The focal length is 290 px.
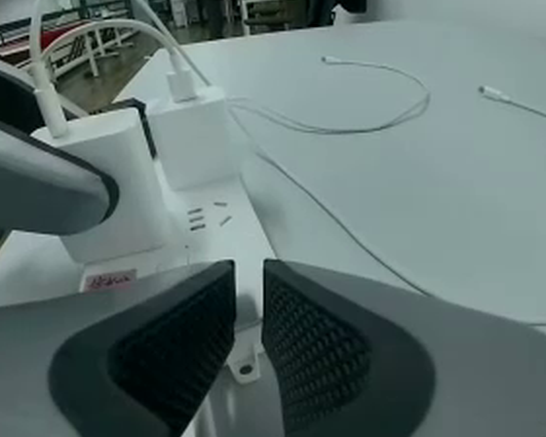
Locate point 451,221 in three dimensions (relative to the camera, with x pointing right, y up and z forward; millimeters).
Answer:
(112, -7, 175)

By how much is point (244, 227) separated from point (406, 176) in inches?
5.19

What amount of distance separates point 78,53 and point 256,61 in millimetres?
5302

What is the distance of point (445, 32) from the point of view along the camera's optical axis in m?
0.559

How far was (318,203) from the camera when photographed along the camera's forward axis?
7.94 inches

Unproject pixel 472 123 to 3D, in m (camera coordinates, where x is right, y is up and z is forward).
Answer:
(0.202, 0.081, 0.251)

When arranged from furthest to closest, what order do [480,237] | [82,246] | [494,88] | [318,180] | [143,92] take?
[143,92], [494,88], [318,180], [480,237], [82,246]

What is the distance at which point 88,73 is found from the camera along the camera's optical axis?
3532 mm

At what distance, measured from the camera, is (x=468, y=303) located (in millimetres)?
138

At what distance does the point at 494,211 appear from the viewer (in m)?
0.174

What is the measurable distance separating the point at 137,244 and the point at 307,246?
93 millimetres

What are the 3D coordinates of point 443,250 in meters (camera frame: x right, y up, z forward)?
(0.097, -0.023, 0.162)

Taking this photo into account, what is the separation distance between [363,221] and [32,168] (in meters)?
0.173

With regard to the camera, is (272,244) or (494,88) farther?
(494,88)

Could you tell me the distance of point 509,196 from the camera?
180mm

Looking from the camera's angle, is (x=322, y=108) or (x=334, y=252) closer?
(x=334, y=252)

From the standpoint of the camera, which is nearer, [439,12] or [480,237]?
[480,237]

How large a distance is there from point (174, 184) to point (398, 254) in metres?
0.140

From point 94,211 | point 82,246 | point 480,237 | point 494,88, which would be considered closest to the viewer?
point 94,211

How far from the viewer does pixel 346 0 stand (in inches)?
53.86

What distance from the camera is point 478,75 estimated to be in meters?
0.341

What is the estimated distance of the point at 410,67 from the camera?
0.386 meters

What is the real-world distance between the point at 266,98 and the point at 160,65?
1.163 ft
